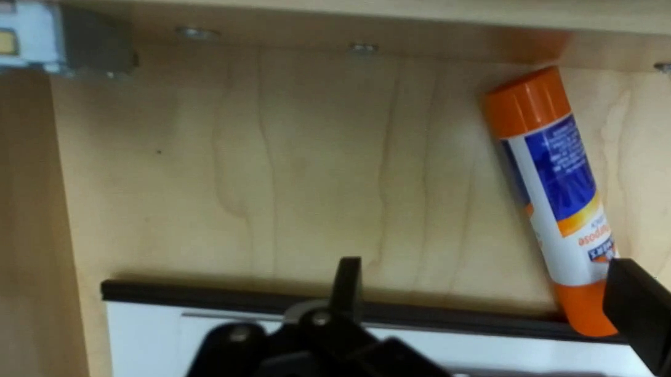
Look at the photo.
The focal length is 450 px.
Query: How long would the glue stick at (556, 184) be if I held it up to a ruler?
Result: 4 inches
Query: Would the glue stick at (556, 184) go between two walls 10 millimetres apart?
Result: No
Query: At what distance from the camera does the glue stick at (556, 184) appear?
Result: 6 inches
